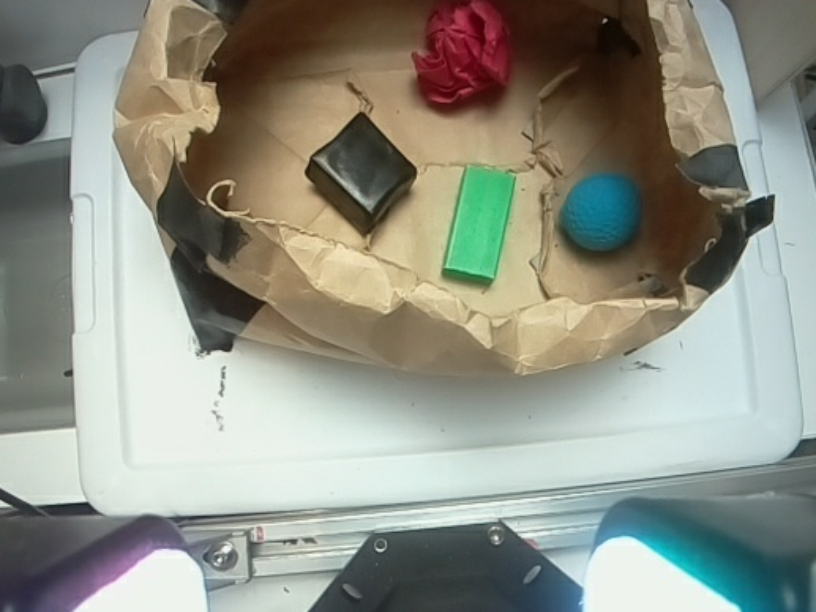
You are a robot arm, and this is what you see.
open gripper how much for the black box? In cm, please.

4.7 centimetres.

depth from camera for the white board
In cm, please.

29.5 centimetres.

